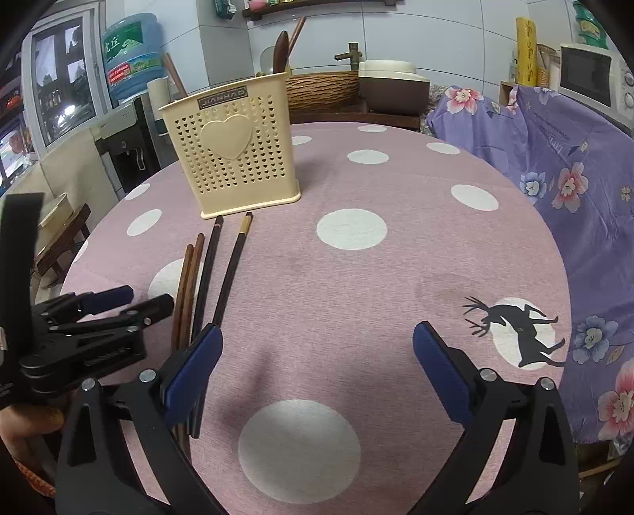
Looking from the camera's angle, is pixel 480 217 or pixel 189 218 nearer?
pixel 480 217

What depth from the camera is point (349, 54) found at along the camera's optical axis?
0.798 meters

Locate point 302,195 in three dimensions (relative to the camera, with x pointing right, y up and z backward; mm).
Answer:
(-19, 78, -306)

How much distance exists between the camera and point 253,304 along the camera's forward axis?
18.8 centimetres

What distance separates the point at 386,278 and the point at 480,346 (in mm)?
94

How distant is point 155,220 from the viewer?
0.314 meters

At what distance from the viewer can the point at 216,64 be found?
2.425 ft

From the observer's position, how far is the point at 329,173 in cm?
34.7

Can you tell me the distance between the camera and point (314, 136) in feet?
1.636

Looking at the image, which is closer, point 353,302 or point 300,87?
point 353,302

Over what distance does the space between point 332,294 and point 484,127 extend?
0.746m

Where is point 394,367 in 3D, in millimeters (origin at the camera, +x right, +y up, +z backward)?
(49, -72, -139)

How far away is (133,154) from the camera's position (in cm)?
74.8

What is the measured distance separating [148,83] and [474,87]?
142.8 centimetres

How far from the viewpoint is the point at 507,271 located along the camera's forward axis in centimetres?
18.0

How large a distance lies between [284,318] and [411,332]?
0.303ft

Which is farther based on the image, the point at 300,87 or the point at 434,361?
the point at 300,87

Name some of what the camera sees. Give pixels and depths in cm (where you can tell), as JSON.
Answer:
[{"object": "water dispenser", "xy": [131, 131]}, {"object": "cream perforated utensil holder", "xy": [234, 151], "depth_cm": 23.8}, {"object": "purple floral cloth", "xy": [575, 166]}]
